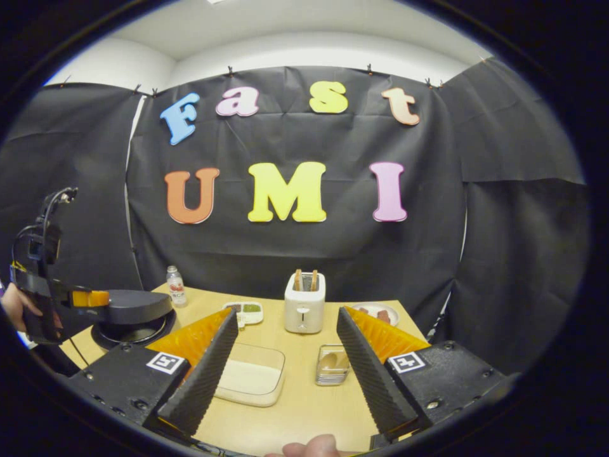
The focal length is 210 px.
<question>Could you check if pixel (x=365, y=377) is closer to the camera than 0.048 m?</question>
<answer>No</answer>
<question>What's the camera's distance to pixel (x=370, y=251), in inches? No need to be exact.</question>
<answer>36 in</answer>
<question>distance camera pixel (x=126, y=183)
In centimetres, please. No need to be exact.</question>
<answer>73 cm</answer>
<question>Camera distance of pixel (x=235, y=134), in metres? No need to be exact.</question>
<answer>0.89 m</answer>
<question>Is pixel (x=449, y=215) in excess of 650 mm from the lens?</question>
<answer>Yes</answer>
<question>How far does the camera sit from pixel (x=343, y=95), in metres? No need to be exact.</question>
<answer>0.87 m</answer>
